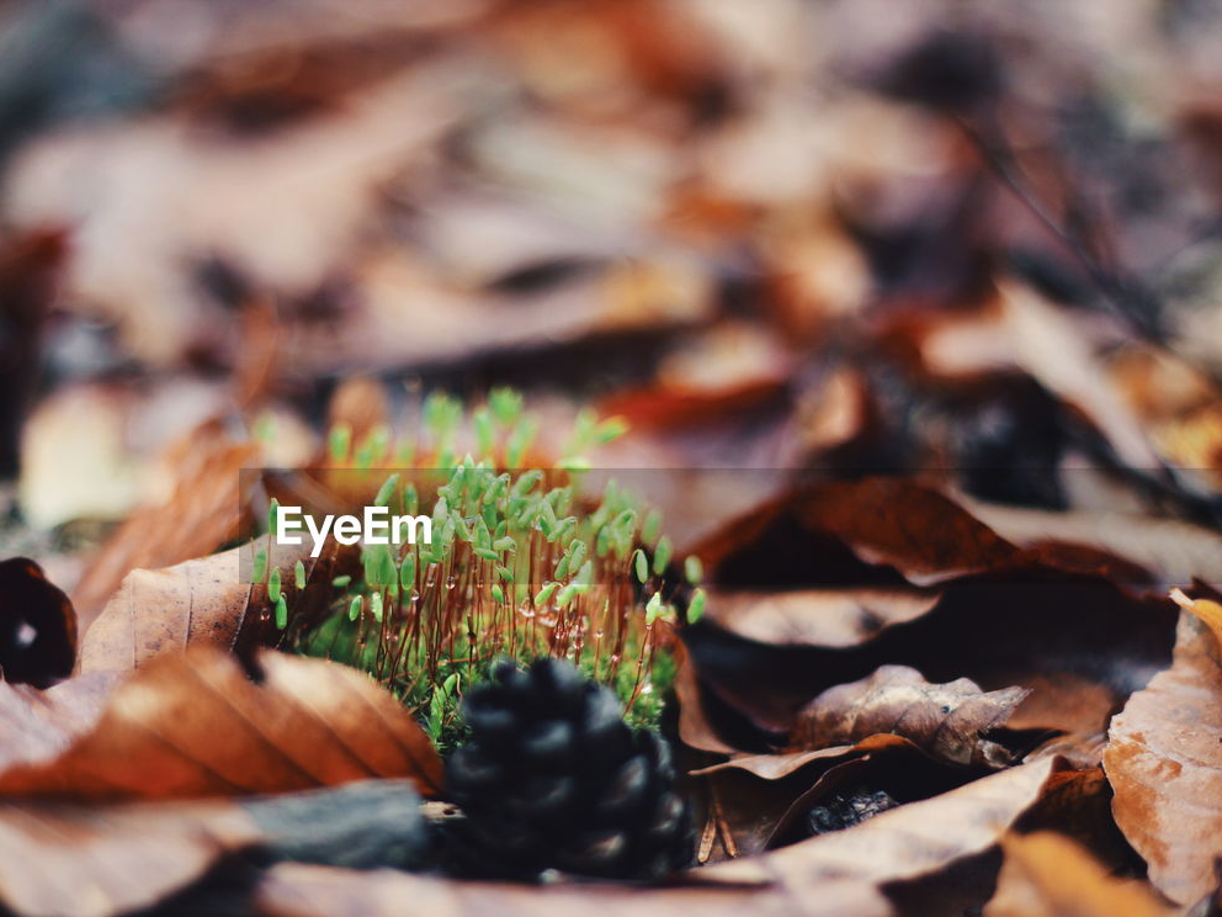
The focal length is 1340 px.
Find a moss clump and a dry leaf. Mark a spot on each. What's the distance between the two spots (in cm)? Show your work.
Moss clump: at (501, 568), depth: about 11.9 cm
Dry leaf: at (42, 849), depth: about 8.5 cm
Difference across the image: about 3.4 cm
Depth difference = 11.9 - 8.5 = 3.4 cm
Straight-line distance = sqrt(difference across the image^2 + depth difference^2) = sqrt(3.4^2 + 3.4^2) = 4.8 cm
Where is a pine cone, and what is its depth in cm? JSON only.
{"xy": [561, 783], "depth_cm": 9.8}
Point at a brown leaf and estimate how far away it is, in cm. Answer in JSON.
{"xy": [960, 640], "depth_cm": 13.0}
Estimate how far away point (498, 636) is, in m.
0.123
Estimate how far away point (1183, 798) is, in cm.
10.1
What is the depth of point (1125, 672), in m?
0.123
